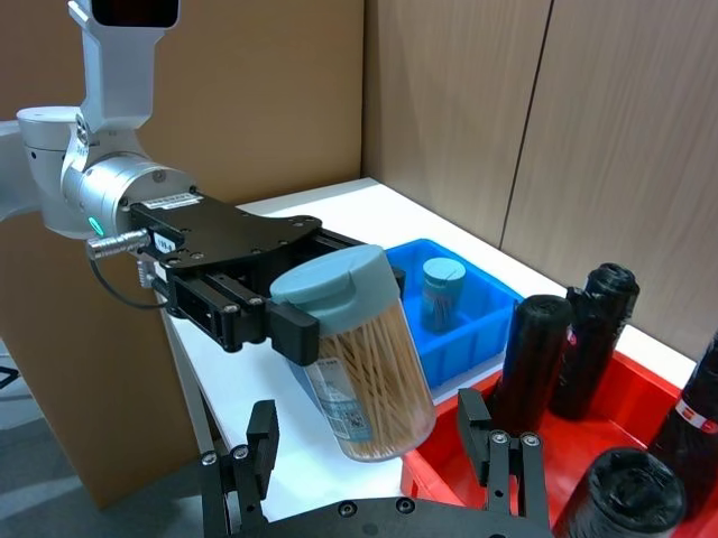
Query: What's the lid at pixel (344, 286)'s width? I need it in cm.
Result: around 3.8cm
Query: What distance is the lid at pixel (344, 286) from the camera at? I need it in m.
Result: around 0.158m
